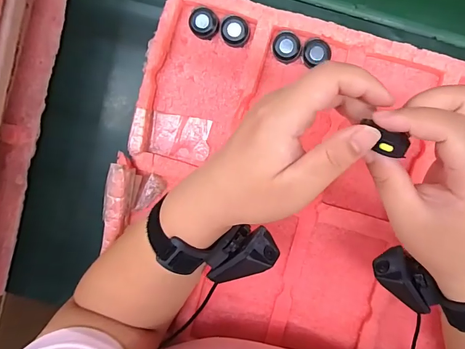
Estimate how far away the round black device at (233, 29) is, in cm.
35.6
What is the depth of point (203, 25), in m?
0.35
